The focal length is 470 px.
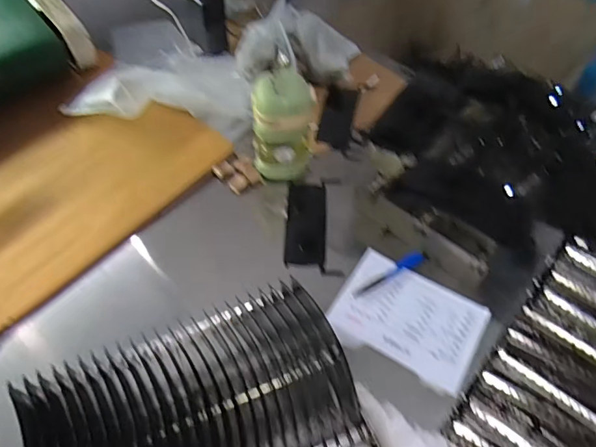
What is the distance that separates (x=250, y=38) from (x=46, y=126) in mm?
371

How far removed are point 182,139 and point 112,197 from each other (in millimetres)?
146

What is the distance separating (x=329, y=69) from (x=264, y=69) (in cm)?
11.6

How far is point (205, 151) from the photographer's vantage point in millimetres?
757

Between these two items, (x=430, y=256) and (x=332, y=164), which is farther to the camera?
(x=332, y=164)

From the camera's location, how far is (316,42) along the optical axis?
831 millimetres

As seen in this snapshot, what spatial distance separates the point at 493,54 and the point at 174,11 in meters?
1.456

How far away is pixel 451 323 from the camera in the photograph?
0.608 metres

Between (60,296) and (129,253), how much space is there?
4.01 inches

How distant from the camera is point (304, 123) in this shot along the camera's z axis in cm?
67.1

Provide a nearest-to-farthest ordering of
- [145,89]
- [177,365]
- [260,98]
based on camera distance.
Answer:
[177,365], [260,98], [145,89]

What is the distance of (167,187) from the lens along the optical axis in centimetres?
72.1

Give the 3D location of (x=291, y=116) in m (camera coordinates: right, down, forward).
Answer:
(-0.009, -0.148, 0.651)

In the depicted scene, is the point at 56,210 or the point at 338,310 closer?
the point at 338,310

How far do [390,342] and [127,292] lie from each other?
0.346 meters

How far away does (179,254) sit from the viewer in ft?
2.170

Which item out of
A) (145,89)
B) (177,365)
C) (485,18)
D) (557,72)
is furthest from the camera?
(485,18)

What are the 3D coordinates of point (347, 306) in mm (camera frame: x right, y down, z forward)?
(65, 108, 611)

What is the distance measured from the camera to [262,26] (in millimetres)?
807

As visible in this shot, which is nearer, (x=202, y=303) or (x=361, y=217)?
(x=202, y=303)

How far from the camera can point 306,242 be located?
77.3 centimetres

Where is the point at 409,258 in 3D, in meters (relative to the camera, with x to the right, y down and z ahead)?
(0.158, 0.049, 0.666)

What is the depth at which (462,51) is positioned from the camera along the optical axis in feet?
6.369
